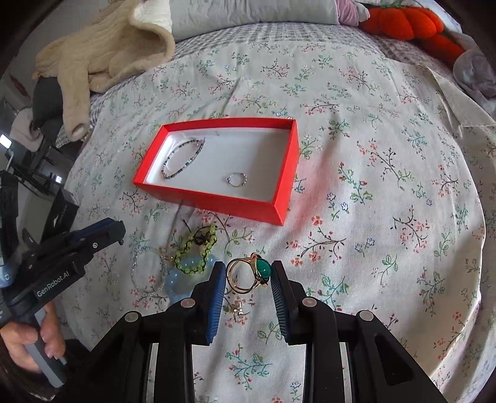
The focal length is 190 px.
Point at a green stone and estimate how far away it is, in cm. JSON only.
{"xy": [262, 265], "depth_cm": 12.8}
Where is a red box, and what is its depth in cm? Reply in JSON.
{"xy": [272, 210], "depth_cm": 15.3}
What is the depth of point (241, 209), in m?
0.174
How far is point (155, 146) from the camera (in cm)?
21.8
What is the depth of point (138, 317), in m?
0.062
